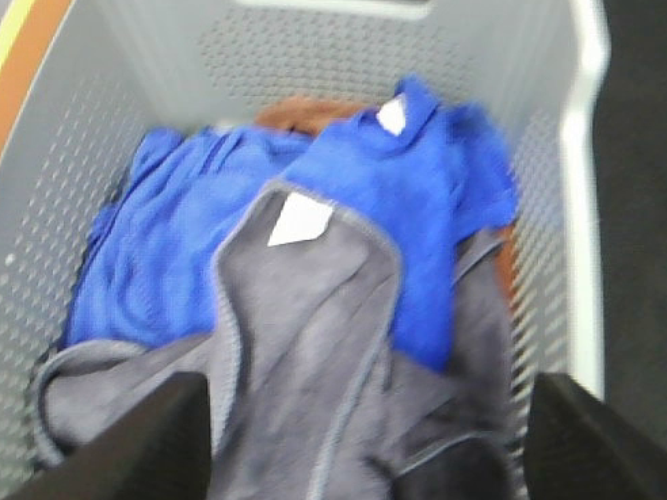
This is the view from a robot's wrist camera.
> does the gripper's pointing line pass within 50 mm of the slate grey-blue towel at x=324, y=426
No.
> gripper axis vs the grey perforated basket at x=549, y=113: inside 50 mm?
No.
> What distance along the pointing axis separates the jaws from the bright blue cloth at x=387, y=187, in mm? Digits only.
277
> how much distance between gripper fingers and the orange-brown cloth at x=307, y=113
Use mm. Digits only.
358
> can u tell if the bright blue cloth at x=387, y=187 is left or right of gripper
right
